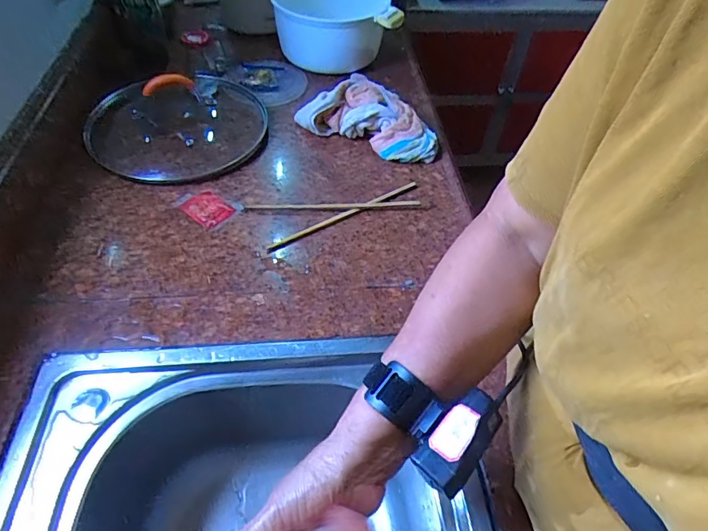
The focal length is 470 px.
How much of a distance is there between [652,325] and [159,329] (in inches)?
17.87

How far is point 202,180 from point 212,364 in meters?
0.288

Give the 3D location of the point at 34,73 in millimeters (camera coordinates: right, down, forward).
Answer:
(-639, -385, 938)

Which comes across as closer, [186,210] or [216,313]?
[216,313]

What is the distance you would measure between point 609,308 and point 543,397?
12.9 cm

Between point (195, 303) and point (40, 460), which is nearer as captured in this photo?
point (40, 460)

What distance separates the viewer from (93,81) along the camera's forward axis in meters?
0.965

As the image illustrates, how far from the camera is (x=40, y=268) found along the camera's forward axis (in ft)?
1.776

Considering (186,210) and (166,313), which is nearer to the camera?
(166,313)

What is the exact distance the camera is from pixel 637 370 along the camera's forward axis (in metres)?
0.207

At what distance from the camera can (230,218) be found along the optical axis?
2.010 ft

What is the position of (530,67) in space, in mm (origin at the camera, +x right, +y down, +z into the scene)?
(587, -660, 1563)

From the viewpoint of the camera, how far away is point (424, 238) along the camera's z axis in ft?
2.003

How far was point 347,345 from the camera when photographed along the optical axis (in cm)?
50.2

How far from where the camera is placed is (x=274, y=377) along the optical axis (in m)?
0.489

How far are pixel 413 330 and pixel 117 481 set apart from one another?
0.356 metres

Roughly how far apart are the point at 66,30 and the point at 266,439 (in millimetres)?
816

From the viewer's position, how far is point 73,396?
0.454 m

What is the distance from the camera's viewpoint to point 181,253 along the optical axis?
57.1 cm

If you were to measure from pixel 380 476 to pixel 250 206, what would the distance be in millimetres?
405

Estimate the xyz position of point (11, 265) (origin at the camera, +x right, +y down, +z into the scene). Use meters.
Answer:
(-0.379, 0.000, 0.519)

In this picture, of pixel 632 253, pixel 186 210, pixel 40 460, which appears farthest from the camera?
pixel 186 210

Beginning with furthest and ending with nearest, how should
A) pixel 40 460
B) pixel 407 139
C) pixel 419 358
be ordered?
pixel 407 139
pixel 40 460
pixel 419 358
